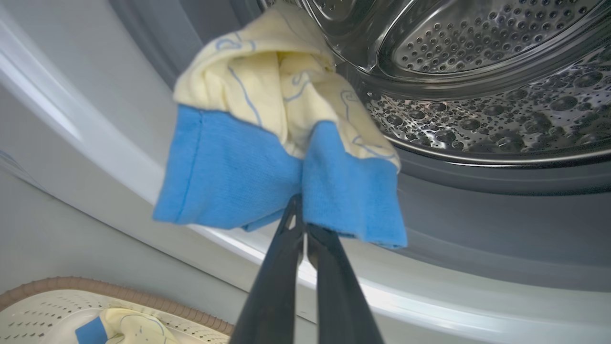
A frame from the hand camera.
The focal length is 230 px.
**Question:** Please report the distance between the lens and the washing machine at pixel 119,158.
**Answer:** About 146 millimetres

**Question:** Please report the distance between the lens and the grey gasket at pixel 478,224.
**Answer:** About 130 millimetres

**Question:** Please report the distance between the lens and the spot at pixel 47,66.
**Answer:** About 109 millimetres

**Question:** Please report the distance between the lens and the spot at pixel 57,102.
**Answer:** About 122 millimetres

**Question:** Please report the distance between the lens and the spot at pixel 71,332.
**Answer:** About 222 millimetres

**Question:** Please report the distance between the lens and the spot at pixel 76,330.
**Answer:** About 224 millimetres

